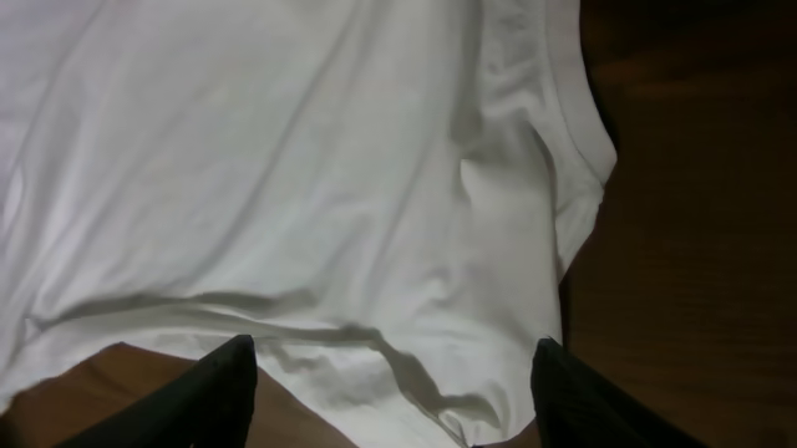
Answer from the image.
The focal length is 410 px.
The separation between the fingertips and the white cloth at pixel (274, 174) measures 19.1 cm.
